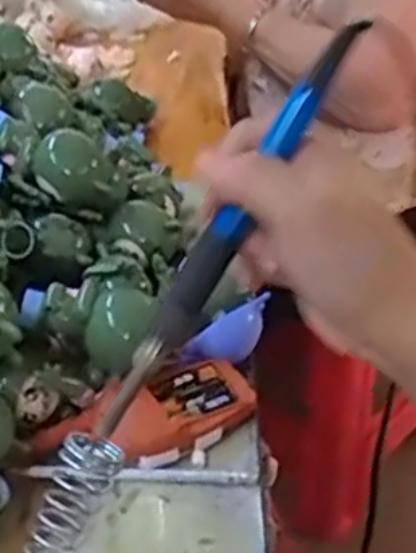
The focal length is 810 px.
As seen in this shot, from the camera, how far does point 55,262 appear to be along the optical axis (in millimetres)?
603

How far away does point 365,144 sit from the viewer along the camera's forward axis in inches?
38.89

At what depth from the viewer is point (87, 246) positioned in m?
0.624

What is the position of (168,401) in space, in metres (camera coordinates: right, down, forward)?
(-0.026, 0.082, 0.527)

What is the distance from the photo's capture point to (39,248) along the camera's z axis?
0.605 m

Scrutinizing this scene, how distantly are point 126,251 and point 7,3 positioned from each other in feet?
2.586

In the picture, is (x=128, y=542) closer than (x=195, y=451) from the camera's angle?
Yes

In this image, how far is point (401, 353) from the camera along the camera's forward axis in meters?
0.343

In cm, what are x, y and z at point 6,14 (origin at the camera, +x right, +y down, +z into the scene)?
(-29.8, -37.7, 127.0)

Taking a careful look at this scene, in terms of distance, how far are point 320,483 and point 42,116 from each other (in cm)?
80.3

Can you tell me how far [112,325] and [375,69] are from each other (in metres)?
0.589

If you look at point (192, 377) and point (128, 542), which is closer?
point (128, 542)

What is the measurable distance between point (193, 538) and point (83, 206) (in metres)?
0.287

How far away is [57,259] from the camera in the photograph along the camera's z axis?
0.603m

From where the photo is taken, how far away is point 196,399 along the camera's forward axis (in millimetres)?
533

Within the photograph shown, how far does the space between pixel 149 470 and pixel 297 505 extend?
0.850 meters

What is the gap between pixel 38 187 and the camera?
62.4 cm

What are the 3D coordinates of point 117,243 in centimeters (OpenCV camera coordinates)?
(-7.1, -2.4, 64.6)

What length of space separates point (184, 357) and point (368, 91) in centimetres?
55.4

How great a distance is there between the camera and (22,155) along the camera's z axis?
0.637 metres
